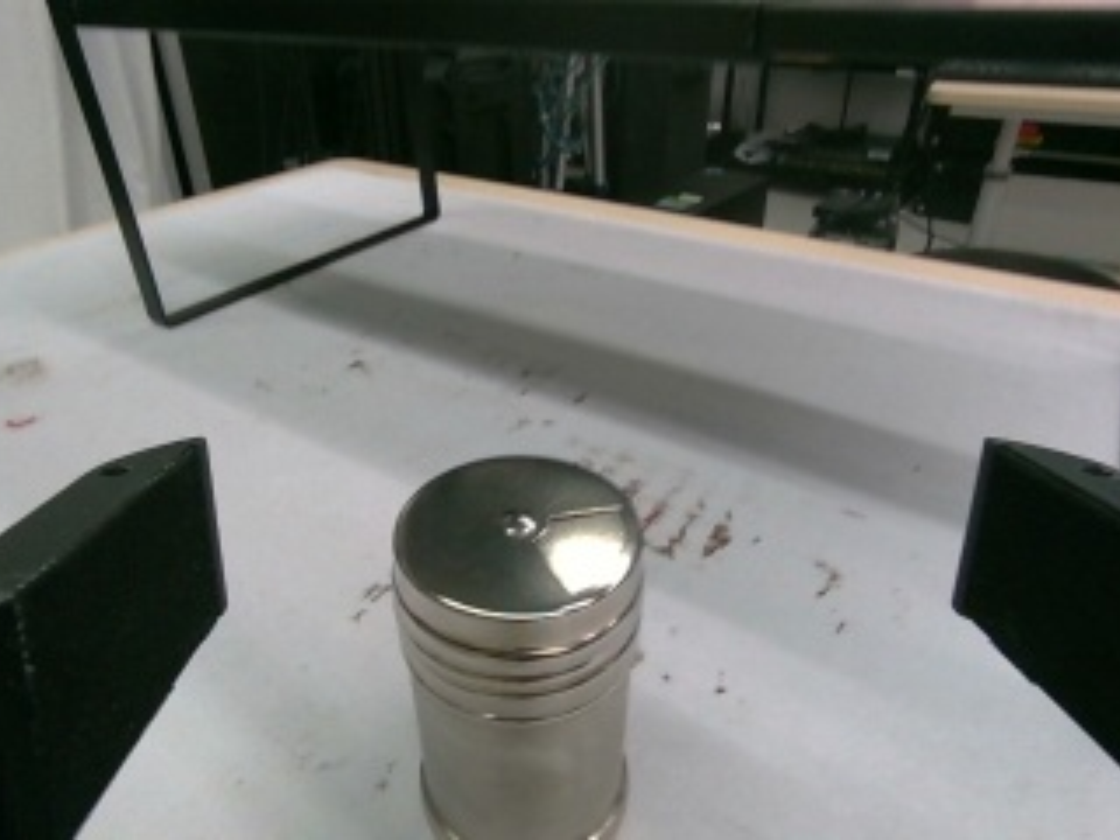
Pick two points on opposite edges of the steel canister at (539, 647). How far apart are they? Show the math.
Real size ≈ 3.8 cm
Endpoints: (400, 647), (635, 647)
Apparent size = 635 - 400 = 235 px
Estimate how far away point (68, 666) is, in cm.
6.3
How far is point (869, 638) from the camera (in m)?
0.20
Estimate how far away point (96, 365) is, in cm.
34.8
